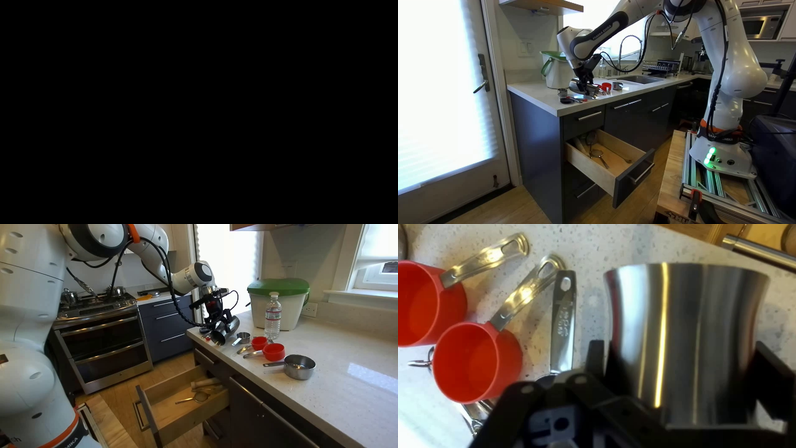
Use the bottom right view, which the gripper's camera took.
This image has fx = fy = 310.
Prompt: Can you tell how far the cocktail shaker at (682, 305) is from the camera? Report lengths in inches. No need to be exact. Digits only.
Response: 5

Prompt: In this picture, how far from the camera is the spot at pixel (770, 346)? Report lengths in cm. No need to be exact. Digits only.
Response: 17

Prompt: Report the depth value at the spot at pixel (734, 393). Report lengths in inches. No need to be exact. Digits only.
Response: 5

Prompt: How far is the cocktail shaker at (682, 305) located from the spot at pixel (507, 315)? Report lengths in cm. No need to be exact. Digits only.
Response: 15

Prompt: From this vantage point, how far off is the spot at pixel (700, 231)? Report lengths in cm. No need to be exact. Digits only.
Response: 104

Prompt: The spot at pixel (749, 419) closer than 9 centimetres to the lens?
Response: Nope

